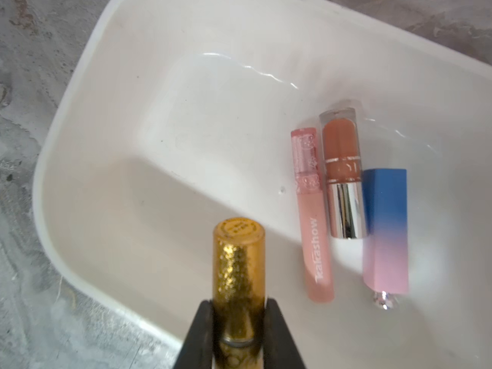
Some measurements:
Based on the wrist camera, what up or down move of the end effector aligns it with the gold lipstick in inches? 0.7 up
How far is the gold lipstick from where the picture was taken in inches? 3.1
